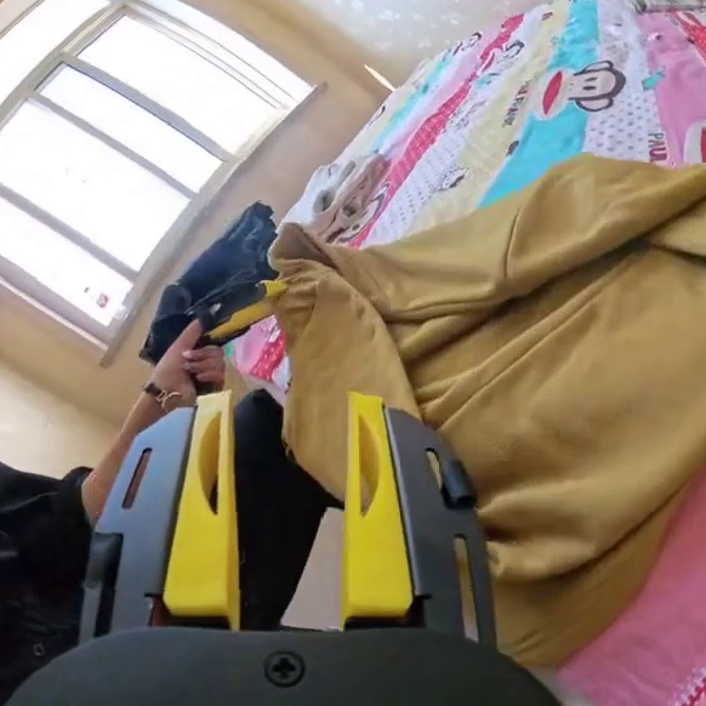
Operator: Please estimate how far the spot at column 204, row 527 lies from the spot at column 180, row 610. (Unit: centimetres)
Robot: 2.0 cm
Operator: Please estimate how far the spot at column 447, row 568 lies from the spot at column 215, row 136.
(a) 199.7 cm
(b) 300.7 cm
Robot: a
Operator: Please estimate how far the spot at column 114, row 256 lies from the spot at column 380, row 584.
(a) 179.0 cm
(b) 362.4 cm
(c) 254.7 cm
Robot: a
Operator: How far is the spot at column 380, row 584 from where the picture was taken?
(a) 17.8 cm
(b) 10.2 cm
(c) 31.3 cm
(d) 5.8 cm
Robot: d
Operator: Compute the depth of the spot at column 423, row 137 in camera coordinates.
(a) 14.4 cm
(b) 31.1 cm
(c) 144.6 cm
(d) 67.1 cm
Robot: d
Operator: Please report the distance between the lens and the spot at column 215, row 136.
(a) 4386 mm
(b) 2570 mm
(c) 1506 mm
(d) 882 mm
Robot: c
